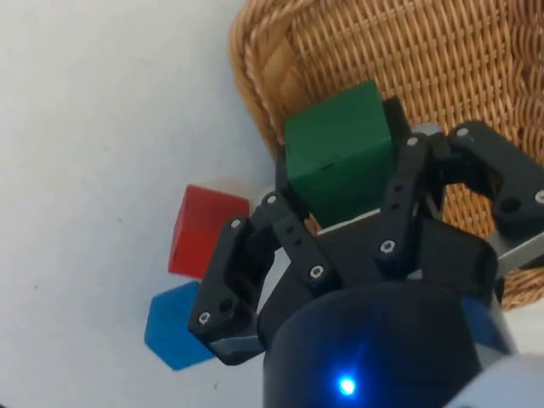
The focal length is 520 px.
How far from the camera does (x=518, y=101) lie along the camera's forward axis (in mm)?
349

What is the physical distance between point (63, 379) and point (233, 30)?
452 millimetres

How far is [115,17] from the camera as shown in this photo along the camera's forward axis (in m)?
0.32

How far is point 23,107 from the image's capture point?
35.0 cm

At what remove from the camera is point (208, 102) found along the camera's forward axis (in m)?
0.35

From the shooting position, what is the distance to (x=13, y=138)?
0.36 meters

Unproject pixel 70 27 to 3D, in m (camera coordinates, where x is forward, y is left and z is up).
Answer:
(0.318, 0.124, 0.113)

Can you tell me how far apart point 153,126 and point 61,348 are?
0.28 meters

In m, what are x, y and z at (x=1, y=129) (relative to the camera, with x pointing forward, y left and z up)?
(0.361, 0.188, 0.058)

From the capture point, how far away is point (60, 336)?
50.8cm

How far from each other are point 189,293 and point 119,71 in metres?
0.20

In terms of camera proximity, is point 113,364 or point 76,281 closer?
point 76,281

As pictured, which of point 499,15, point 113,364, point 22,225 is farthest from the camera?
point 113,364

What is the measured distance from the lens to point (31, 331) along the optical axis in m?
0.50

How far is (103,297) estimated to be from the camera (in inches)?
18.72

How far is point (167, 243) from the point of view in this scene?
43.6cm

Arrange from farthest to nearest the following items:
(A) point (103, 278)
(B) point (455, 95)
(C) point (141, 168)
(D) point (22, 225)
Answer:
1. (A) point (103, 278)
2. (D) point (22, 225)
3. (C) point (141, 168)
4. (B) point (455, 95)

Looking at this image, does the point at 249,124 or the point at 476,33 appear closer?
the point at 476,33

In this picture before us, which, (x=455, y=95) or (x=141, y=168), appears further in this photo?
(x=141, y=168)

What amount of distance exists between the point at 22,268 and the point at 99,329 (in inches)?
3.87

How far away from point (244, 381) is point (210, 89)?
0.35 metres

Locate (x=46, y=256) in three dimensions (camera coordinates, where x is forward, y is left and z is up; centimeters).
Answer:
(43.9, 19.2, -3.6)

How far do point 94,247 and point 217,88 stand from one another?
181 millimetres
